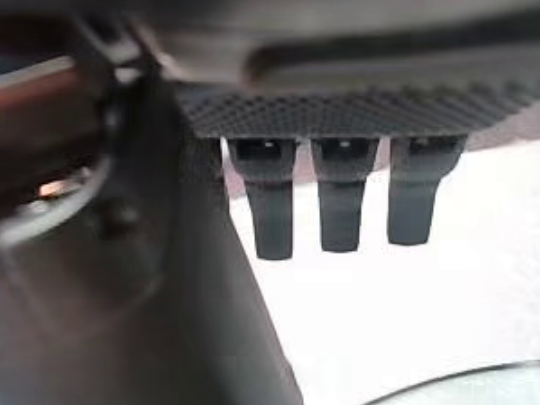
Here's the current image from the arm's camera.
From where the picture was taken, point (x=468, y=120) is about 7.9 cm away.
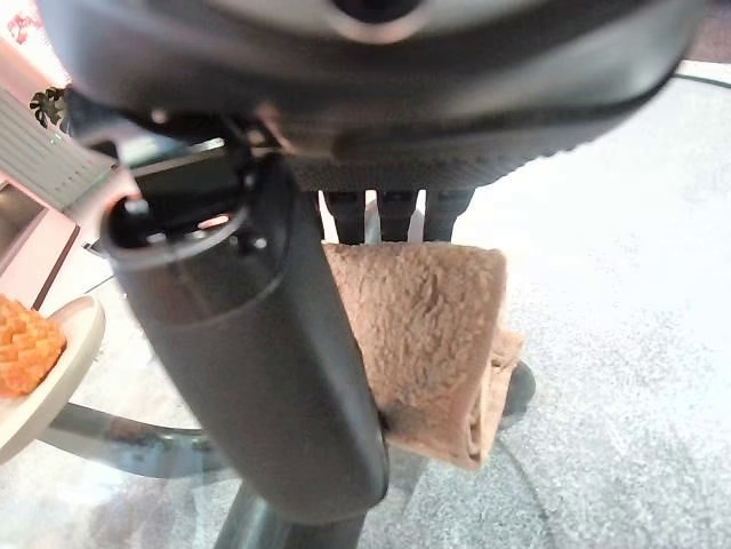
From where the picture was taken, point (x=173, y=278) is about 4.9 cm away.
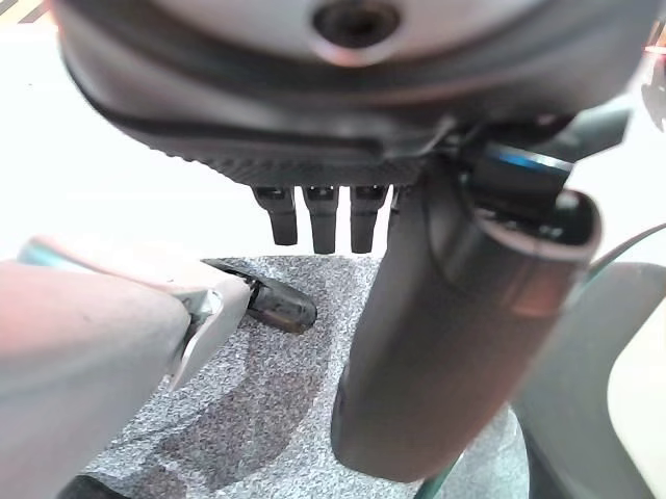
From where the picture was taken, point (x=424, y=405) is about 6.5 cm away.
